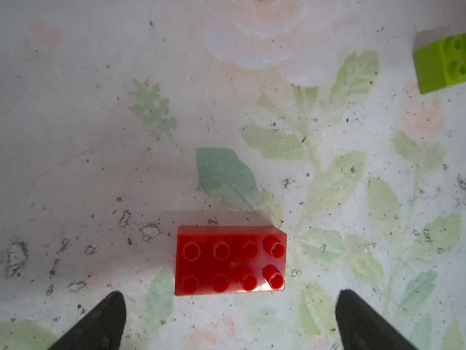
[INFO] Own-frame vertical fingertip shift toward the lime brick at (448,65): up
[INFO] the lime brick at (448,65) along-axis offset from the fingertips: 11.5 centimetres
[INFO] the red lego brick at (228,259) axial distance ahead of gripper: 3.3 centimetres
